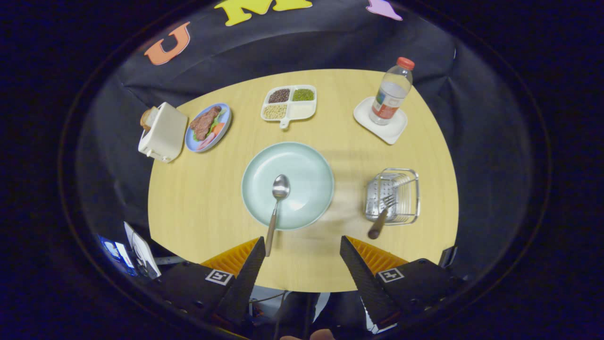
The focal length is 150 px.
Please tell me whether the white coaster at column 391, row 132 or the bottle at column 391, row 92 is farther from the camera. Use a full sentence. Comparing how far the white coaster at column 391, row 132 and the bottle at column 391, row 92 are from the camera, the farther is the white coaster.
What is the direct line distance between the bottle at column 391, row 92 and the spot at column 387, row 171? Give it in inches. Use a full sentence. The distance from the bottle at column 391, row 92 to the spot at column 387, row 171 is 7.9 in.
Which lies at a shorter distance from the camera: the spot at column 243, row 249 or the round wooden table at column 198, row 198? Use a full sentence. Between the spot at column 243, row 249 and the round wooden table at column 198, row 198, the lens is nearest to the spot at column 243, row 249.
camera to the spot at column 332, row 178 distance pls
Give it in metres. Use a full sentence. The spot at column 332, row 178 appears at a camera distance of 0.295 m.
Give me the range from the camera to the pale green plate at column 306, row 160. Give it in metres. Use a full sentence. The range from the camera to the pale green plate at column 306, row 160 is 0.336 m.
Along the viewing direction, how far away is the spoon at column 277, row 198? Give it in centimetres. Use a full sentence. The spoon at column 277, row 198 has a depth from the camera of 31.5 cm.
